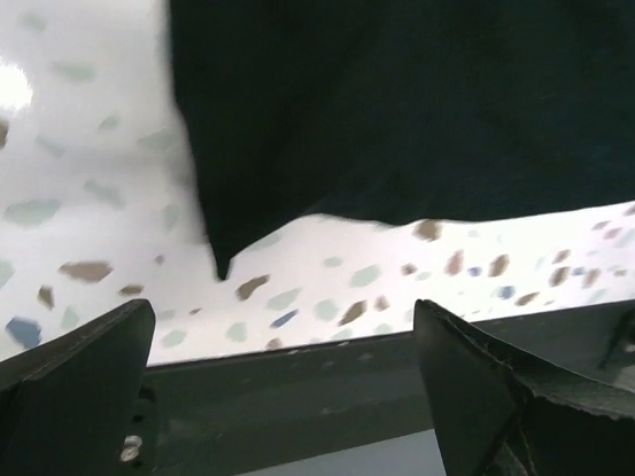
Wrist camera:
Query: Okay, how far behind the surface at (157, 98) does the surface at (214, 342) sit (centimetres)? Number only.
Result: 7.7
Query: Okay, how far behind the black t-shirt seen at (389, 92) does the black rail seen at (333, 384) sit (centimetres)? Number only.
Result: 9.8
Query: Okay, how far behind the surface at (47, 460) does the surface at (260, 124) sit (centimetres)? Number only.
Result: 10.6
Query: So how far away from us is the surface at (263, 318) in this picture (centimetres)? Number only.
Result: 25.3
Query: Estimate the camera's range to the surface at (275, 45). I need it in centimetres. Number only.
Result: 17.6
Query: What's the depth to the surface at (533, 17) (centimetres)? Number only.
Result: 21.4
